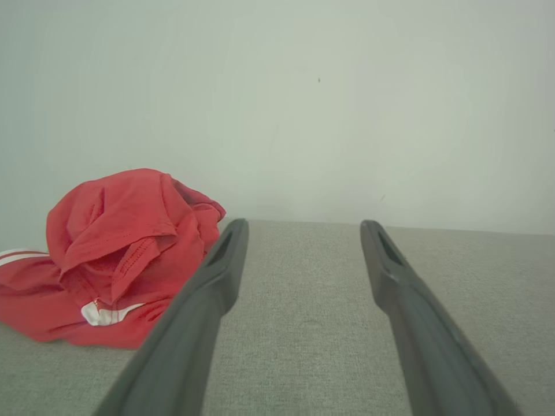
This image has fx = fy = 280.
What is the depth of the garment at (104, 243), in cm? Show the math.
True span ≈ 19.0 cm
Edges: (34, 339), (158, 171)
Span in the image = √((158 - 34)² + (339 - 171)²) = 209 px
Distance from the camera = focal length × true span / span in the image = 280 × 19.0 / 209 = 25.5 cm
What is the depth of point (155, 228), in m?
0.250
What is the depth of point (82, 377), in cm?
21.9
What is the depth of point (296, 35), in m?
0.546
